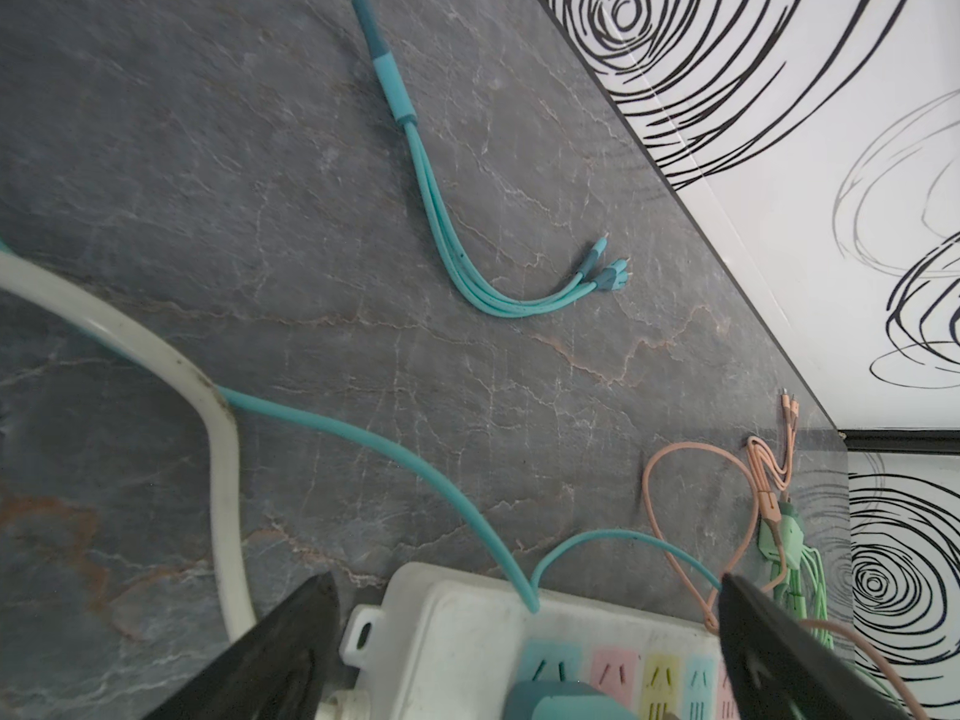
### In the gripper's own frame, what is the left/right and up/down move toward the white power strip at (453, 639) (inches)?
0.9 inches left, 1.7 inches down

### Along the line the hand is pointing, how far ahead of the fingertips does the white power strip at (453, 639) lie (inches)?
0.6 inches

